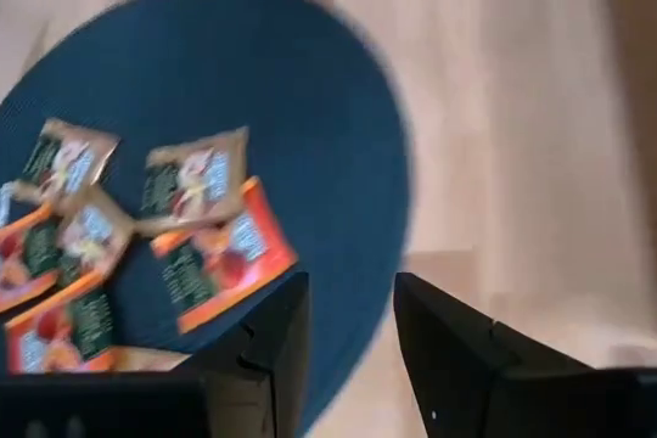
Q: how far are the fingertips from the sachets @ (97, 231)?
22.2 cm

